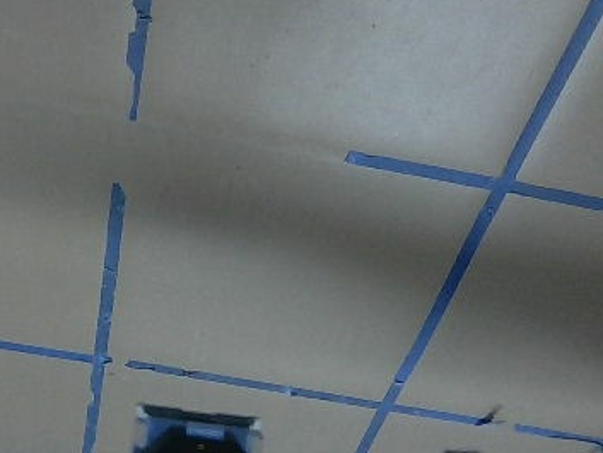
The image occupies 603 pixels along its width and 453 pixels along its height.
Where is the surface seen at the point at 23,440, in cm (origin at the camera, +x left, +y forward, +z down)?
(25.2, 70.6, 19.4)

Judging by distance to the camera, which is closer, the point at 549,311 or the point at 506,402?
the point at 549,311

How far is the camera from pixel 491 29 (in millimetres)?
446

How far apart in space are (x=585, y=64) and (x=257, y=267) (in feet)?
0.810

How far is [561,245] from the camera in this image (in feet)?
1.818

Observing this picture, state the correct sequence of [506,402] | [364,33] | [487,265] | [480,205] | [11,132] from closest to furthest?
[364,33]
[11,132]
[480,205]
[487,265]
[506,402]

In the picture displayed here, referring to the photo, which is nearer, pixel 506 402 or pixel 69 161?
pixel 69 161

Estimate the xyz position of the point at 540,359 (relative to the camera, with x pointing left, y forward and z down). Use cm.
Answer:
(-18.2, 63.4, 10.2)

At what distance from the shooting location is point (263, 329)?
1.991 feet

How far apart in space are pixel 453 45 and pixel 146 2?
17.2cm

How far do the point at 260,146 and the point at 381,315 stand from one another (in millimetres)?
177

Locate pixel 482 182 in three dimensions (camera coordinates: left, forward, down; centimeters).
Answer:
(-11.4, 51.6, -2.8)

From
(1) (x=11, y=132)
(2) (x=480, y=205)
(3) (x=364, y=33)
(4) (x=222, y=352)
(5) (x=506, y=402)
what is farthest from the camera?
(5) (x=506, y=402)

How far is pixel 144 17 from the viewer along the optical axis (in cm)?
43.4

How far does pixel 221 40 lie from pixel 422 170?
154 millimetres

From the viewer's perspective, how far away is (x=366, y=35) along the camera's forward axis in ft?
1.460

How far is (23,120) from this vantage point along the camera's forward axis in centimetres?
47.7

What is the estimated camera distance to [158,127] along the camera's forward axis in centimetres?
48.3

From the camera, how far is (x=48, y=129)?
0.481m

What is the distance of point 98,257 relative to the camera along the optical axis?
555mm

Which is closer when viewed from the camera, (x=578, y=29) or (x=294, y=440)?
(x=578, y=29)

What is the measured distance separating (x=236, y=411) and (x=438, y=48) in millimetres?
364

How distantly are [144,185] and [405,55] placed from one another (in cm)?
18.5
